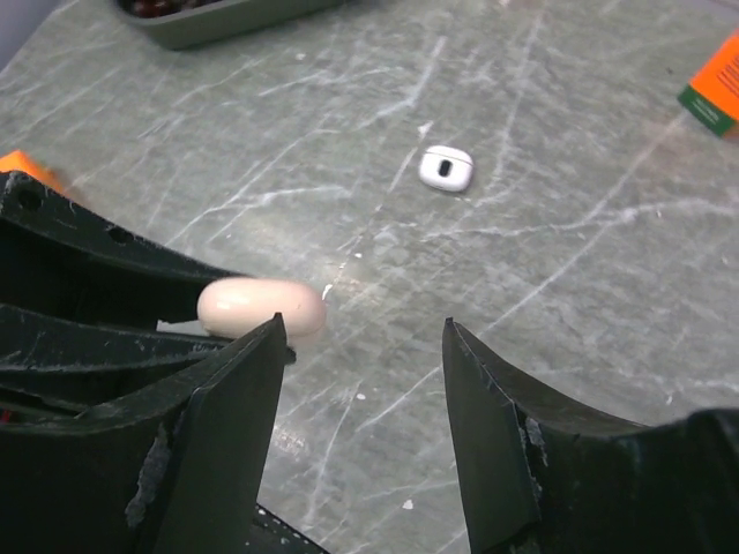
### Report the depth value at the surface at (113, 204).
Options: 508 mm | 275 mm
508 mm

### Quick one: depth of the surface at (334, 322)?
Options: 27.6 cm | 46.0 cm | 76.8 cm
46.0 cm

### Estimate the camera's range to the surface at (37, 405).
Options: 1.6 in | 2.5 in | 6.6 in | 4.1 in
6.6 in

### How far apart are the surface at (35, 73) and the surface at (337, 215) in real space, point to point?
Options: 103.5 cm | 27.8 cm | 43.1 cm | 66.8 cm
43.1 cm

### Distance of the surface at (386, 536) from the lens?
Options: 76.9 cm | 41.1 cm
41.1 cm

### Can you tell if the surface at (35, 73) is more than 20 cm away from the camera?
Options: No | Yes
Yes

